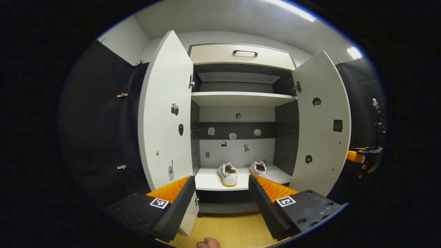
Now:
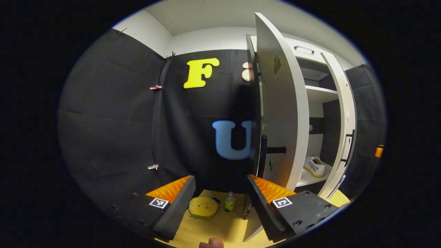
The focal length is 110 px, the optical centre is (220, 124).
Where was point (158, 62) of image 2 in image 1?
[126, 71]
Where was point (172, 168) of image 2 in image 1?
[136, 168]
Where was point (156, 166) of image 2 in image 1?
[124, 167]
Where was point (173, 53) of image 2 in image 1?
[140, 61]
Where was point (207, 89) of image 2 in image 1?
hidden
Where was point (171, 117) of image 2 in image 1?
[134, 122]
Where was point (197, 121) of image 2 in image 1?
hidden
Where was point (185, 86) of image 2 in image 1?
hidden
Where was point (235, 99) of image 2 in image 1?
hidden
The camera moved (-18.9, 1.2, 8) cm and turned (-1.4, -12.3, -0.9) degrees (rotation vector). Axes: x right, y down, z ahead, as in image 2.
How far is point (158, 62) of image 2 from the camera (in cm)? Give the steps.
Same point in image 1: (126, 71)
Lens distortion: too large to triangulate
Depth by eye ≈ 76.7 cm
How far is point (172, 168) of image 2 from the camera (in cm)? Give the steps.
Same point in image 1: (136, 168)
Lens distortion: too large to triangulate
Depth by eye ≈ 77.7 cm
